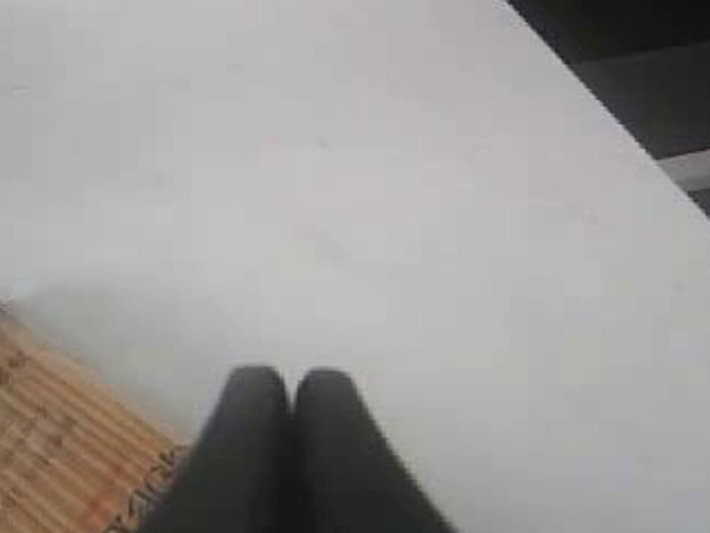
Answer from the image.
From the look of it, pixel (78, 305) is 379mm from the camera.
When pixel (282, 280) and pixel (580, 469) are compared by camera distance, the farther is pixel (282, 280).
The camera depth at pixel (132, 316) is 376mm.
From the lens, pixel (526, 243) is about 411mm away.
In this photo, of pixel (80, 509) and pixel (407, 105), the one closer to the camera is pixel (80, 509).
Straight-line distance, pixel (580, 469) to pixel (80, 509): 148mm.
